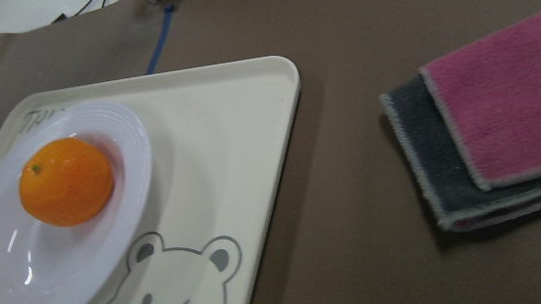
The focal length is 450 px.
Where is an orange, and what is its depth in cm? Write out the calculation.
Location: (67, 181)
Edges: (53, 225), (81, 139)
Apparent size = √((81 − 53)² + (225 − 139)²) = 90 px
Actual size ≈ 7.4 cm
Distance = focal length × actual size / apparent size = 450 × 7.4 / 90 = 37.0 cm
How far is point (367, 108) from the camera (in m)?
0.330
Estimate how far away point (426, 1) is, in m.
0.354
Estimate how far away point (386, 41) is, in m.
0.354
